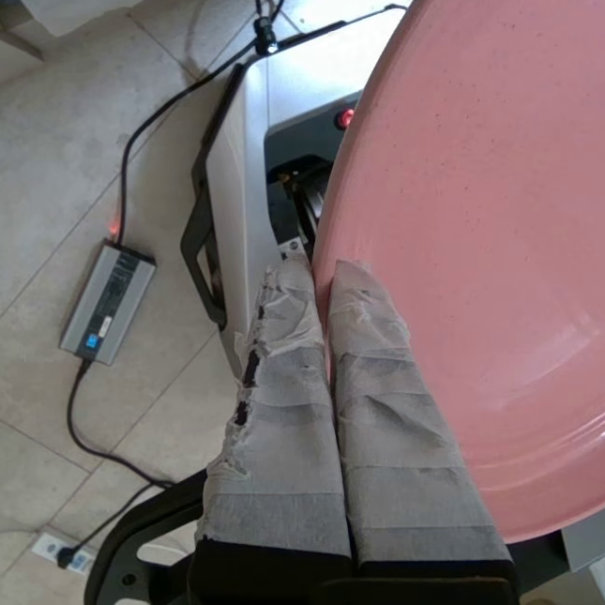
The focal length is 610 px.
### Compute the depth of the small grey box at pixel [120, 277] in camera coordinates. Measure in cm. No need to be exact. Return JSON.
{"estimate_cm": 107}

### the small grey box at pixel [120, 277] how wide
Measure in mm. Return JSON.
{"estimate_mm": 98}

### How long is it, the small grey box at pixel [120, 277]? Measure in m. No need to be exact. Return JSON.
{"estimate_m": 0.22}

